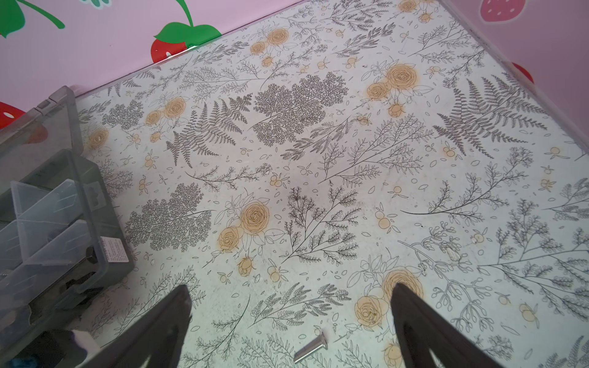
| the silver screw at (x=310, y=347) side relative to gripper (left/right) | right |
| forward reach from the gripper tips to the silver screw at (x=310, y=347) (cm) | 6 |
